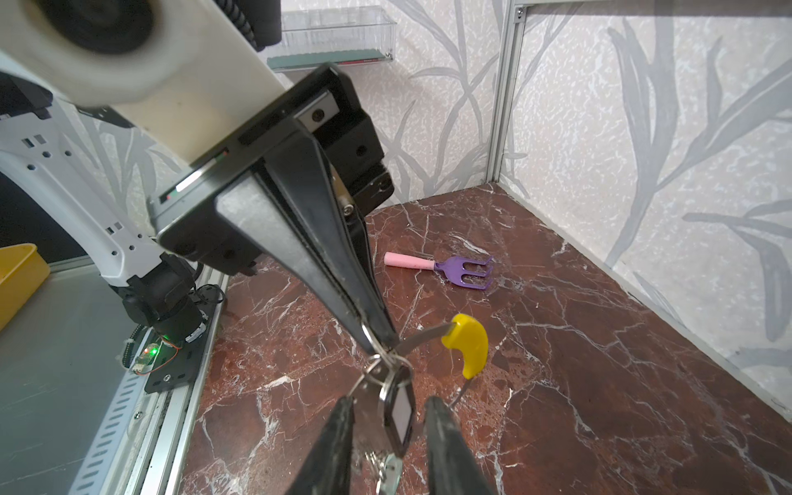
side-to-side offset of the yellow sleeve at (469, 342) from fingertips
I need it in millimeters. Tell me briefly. Close to 43 millimeters right.
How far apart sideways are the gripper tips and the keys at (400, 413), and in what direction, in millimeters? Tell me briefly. Probably 6 millimeters right.
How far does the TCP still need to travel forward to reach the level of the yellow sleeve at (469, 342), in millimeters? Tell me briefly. Approximately 41 millimeters.
